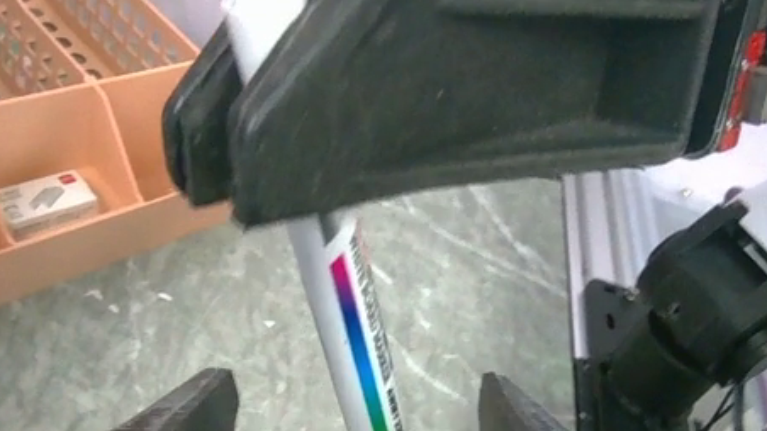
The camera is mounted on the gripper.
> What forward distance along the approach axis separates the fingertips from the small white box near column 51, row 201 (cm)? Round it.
23 centimetres
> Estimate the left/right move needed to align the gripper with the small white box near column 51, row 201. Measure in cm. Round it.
Left 19 centimetres
